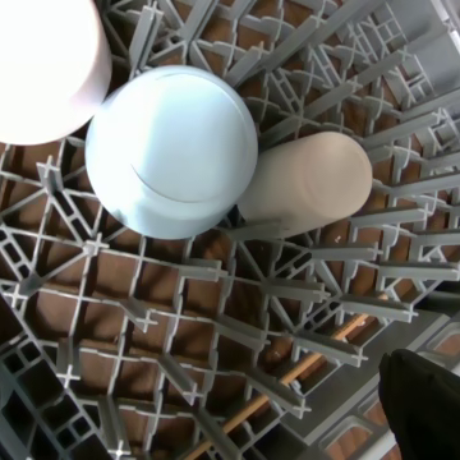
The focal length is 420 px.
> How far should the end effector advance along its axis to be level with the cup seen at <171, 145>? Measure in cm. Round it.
18
